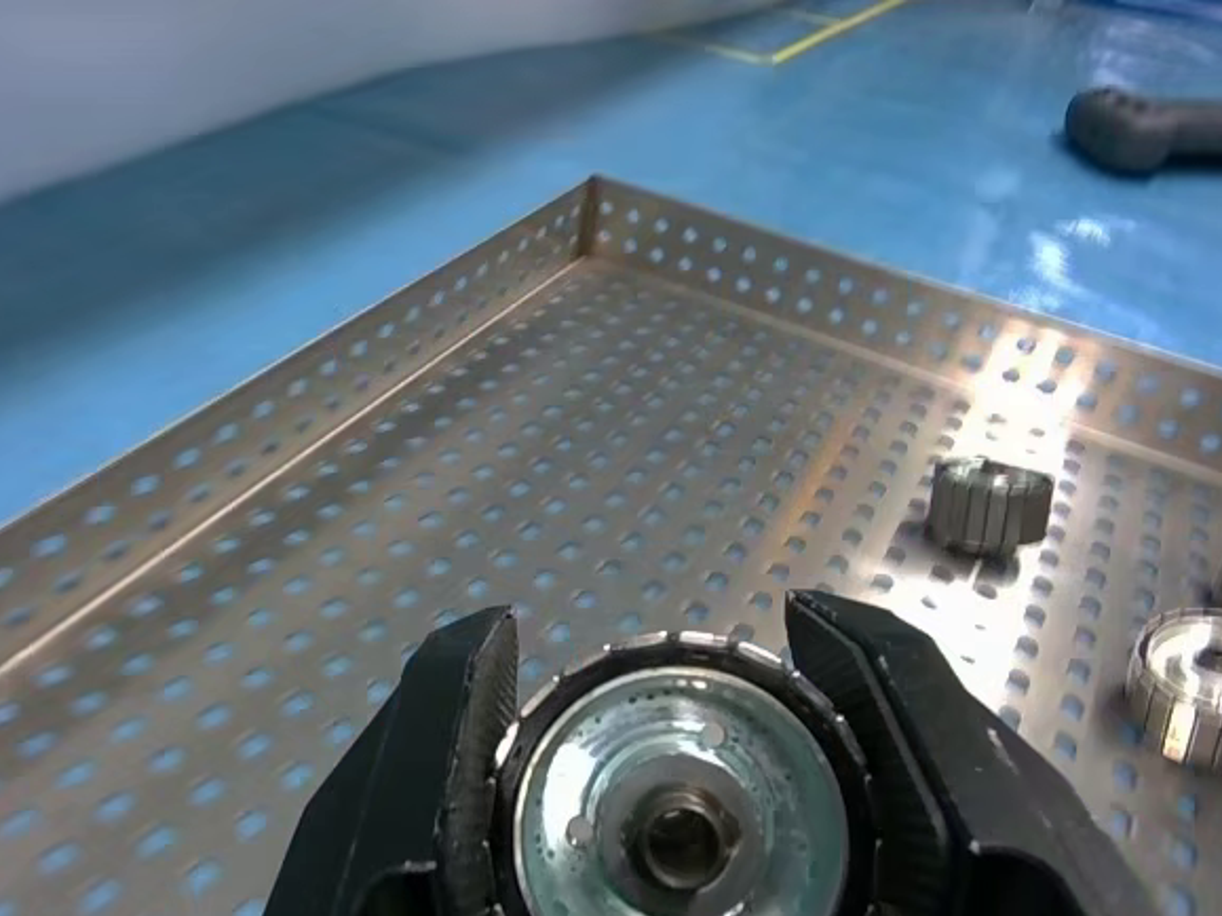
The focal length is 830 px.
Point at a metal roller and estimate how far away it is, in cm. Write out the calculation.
Position in the image: (1187, 665)
Edges: (1185, 611), (1185, 762)
Apparent size = 762 - 611 = 151 px
True size ≈ 4.0 cm
Depth = focal length × true size / apparent size = 830 × 4.0 / 151 = 22.0 cm
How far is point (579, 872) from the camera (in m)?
0.076
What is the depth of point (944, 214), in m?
0.491
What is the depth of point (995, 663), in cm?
23.1
